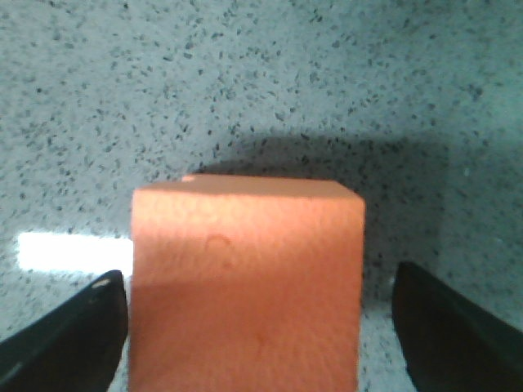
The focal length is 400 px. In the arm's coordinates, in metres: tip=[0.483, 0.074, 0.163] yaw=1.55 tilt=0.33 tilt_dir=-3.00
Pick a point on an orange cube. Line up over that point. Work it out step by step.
Orange cube: at (246, 297)
Going straight down, the gripper lands at: (269, 296)
Offset right in the image ≈ -0.005 m
Offset up in the image ≈ 0.004 m
Image right, in the arm's axes = (cos(yaw), sin(yaw)) = (cos(1.55), sin(1.55)) = (0.021, 1.000)
Image up, in the arm's axes = (-sin(yaw), cos(yaw)) = (-1.000, 0.021)
Move = offset right × image right + offset up × image up = -0.005 × (0.021, 1.000) + 0.004 × (-1.000, 0.021) = (-0.004, -0.005) m
Goal = tip + move = (0.483, 0.074) + (-0.004, -0.005) = (0.479, 0.069) m
Length of the move = √((-0.004)² + (-0.005)²) = 0.006 m
Lined up before the move (within 0.02 m)? 0.006 < 0.02, so yes
